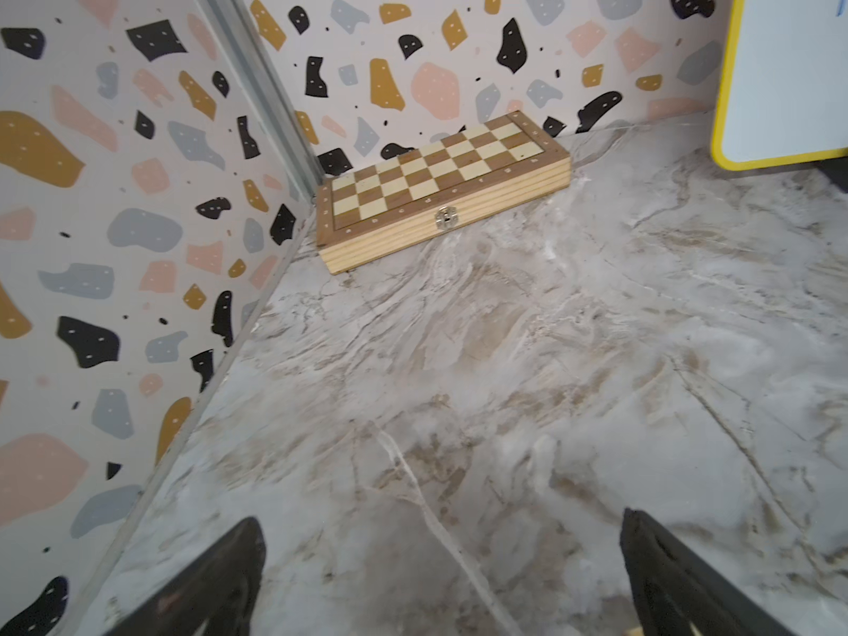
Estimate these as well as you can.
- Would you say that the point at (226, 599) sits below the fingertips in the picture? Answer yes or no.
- yes
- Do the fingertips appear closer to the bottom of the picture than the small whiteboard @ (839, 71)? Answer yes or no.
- yes
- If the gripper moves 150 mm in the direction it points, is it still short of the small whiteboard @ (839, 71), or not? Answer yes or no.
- yes
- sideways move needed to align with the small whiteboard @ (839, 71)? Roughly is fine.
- 26 cm right
